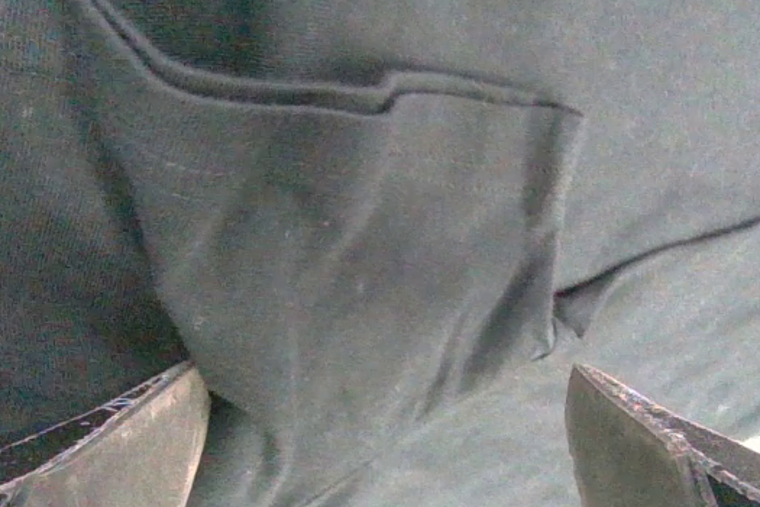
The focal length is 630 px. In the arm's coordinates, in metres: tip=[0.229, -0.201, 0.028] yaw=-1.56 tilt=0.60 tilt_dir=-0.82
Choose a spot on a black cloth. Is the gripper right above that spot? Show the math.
Black cloth: pixel (388, 178)
Going straight down, the gripper lands at: (355, 344)
Gap right in the image ≈ 0.007 m
Gap up in the image ≈ 0.044 m
Image right, in the arm's axes = (cos(yaw), sin(yaw)) = (cos(-1.56), sin(-1.56)) = (0.011, -1.000)
Image up, in the arm's axes = (-sin(yaw), cos(yaw)) = (1.000, 0.011)
Move = gap right * image right + gap up * image up = 0.007 * (0.011, -1.000) + 0.044 * (1.000, 0.011) = (0.044, -0.007) m
Target = tip + move = (0.229, -0.201) + (0.044, -0.007) = (0.273, -0.208) m
Distance to move = sqrt(0.044^2 + (-0.007)^2) = 0.045 m
Lined up (within 0.02 m)? 0.045 >= 0.02, so no
